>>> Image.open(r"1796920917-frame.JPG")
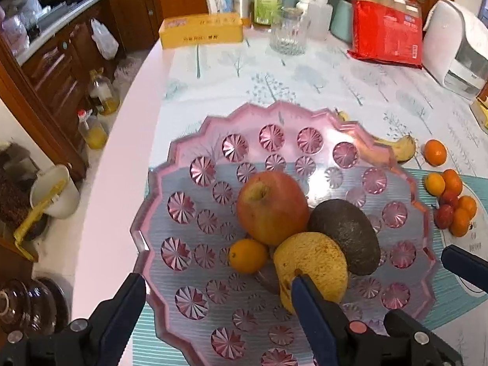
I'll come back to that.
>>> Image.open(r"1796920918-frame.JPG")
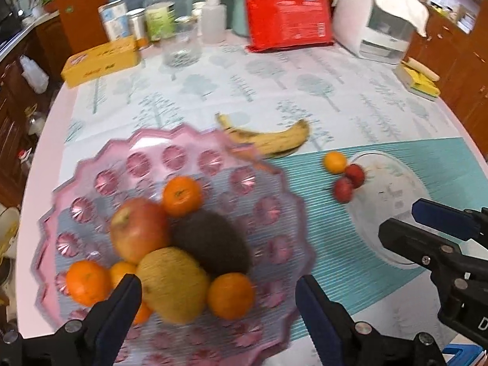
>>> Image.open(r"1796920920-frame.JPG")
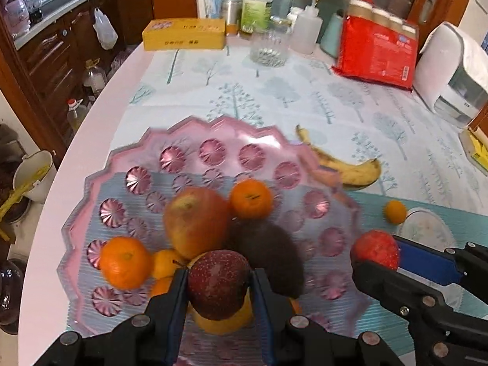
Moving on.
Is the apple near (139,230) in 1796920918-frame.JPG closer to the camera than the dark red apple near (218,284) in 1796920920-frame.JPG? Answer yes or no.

no

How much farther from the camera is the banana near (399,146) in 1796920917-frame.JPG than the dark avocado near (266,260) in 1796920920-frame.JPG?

5.9 centimeters

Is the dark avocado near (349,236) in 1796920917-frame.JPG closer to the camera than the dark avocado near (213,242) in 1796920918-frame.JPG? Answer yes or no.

yes

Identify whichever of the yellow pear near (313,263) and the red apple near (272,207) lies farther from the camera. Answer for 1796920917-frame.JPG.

the red apple

